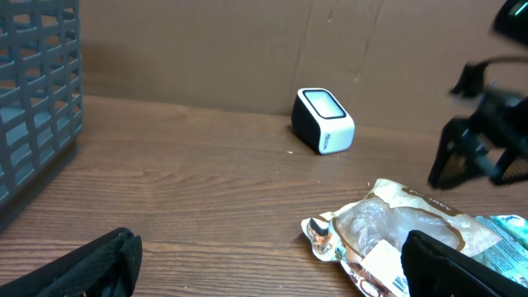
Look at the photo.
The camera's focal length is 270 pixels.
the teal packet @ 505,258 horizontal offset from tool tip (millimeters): right: 287
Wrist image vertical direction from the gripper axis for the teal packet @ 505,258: down
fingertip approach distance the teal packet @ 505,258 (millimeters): 157
